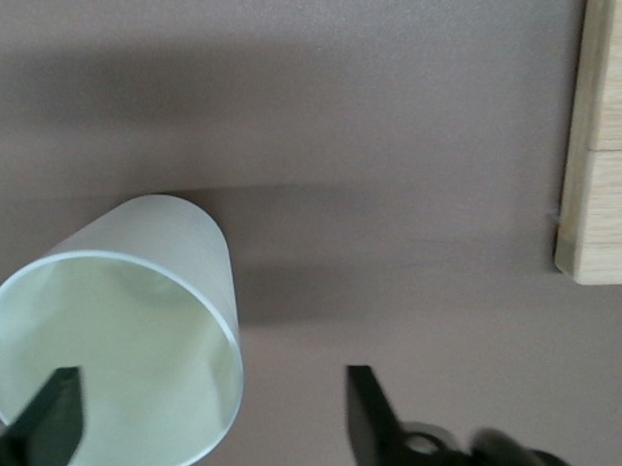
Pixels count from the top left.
Q: On a centred gripper, which side is a bumper pad against the wooden cutting board seen at (615, 202) least needed, left or right?
A: Left.
Q: Pulling the wooden cutting board seen at (615, 202) to centre it in the picture: is the leading edge its left or right side?
A: Left.
